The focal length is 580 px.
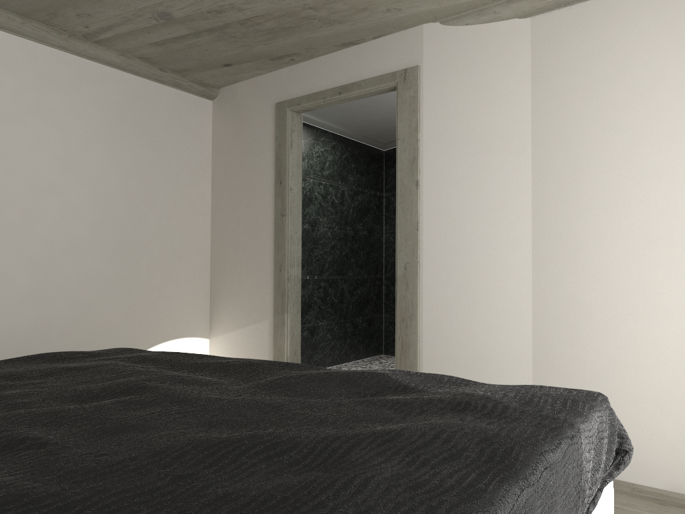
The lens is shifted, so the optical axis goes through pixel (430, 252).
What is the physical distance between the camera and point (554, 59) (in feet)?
11.4

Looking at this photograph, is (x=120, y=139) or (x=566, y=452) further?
(x=120, y=139)

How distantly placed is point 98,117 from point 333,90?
1774 mm

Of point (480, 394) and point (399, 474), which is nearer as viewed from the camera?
point (399, 474)

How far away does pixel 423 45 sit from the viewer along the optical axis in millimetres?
3910

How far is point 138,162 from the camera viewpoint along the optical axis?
4.67 metres

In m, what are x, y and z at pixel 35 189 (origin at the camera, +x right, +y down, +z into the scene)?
(-2.68, -0.43, 3.97)

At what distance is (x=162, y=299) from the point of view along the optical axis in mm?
4861

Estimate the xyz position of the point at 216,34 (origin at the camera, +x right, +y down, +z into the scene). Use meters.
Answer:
(-1.50, -1.53, 4.09)

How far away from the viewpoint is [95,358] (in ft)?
7.73

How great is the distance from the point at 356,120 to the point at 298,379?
5.11m

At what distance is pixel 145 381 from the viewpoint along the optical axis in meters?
1.75

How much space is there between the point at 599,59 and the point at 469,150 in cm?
94

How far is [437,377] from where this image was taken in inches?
75.8

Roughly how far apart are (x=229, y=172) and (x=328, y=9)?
2.04 m

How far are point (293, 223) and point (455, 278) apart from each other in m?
1.63

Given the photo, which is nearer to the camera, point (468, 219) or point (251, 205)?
point (468, 219)

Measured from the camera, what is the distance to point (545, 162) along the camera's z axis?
349 cm

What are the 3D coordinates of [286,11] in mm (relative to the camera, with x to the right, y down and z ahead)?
(-912, -1538, 3722)

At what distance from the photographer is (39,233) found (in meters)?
3.99

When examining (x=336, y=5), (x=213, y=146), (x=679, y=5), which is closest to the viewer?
(x=679, y=5)

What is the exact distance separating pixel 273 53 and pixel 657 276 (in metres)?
3.20

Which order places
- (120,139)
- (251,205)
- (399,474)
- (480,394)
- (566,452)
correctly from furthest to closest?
(251,205), (120,139), (480,394), (566,452), (399,474)
